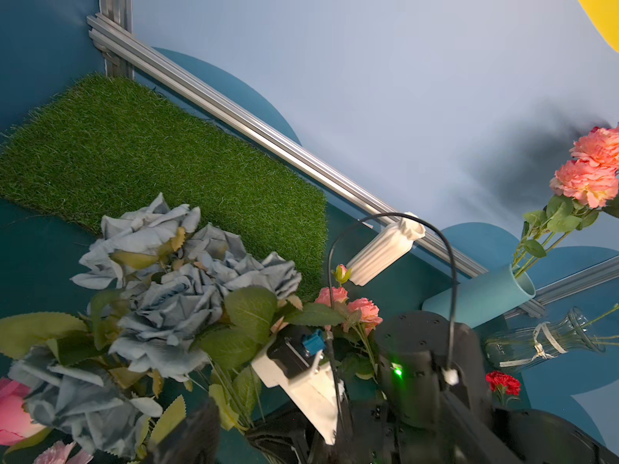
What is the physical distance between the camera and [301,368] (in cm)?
18.8

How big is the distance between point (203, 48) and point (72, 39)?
0.600ft

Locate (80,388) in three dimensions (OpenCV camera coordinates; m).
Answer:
(-0.177, 0.114, 0.207)

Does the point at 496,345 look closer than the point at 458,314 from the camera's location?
No

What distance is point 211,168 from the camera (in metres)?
0.500

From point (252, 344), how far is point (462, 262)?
647 millimetres

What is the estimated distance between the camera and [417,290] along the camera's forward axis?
0.614 metres

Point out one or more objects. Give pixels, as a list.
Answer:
- grey-blue roses (170,289)

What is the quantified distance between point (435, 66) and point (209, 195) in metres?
0.435

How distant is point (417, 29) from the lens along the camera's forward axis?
0.417 metres

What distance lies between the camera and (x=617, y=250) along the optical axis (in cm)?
60.1

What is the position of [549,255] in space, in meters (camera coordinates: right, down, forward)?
(0.644, 0.058, 0.647)

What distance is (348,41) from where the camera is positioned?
0.448 m

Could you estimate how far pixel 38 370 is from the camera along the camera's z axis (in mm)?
197

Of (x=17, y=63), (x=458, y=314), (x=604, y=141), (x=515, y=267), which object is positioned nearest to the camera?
(x=604, y=141)

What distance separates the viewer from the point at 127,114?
0.480m

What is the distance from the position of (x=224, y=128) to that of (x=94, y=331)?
0.446m

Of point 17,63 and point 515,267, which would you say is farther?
point 515,267
